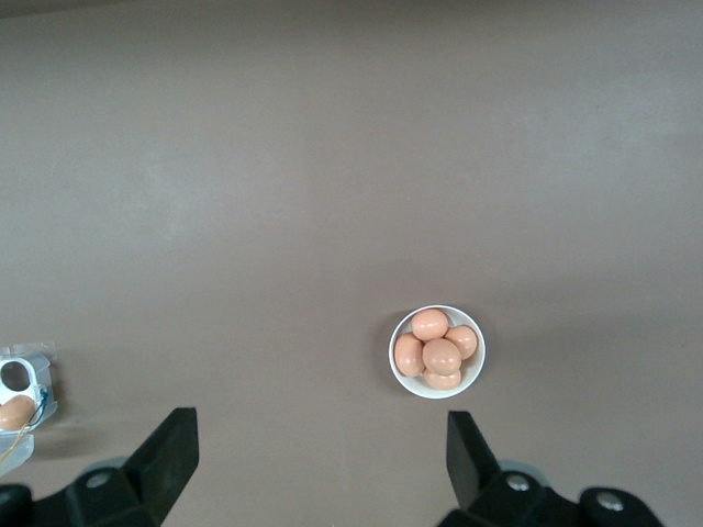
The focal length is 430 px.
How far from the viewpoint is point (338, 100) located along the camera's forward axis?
1.769 feet

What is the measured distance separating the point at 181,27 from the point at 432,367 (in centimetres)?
52.3

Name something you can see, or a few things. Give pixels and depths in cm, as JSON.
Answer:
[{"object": "box", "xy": [12, 380], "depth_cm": 54.8}, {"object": "eggs", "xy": [443, 355], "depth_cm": 49.6}]

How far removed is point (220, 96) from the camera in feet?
1.773

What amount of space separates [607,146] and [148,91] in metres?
0.594

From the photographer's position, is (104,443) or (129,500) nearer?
(129,500)

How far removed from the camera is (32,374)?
0.549 m

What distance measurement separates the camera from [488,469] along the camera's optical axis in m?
0.113

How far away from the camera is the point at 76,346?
578 millimetres

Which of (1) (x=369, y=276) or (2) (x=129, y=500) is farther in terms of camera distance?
(1) (x=369, y=276)

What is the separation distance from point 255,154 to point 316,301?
20.7 centimetres

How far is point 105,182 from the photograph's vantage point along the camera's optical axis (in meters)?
0.554

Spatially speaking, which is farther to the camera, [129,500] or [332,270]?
[332,270]

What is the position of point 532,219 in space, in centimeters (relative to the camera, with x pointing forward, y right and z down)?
(55.2, 23.2, -6.0)

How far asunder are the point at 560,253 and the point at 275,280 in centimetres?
37.8

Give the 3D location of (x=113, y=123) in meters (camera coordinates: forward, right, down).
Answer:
(0.546, -0.311, -0.184)

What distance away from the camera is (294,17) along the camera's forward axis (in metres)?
0.529

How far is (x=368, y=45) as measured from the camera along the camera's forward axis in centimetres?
53.2
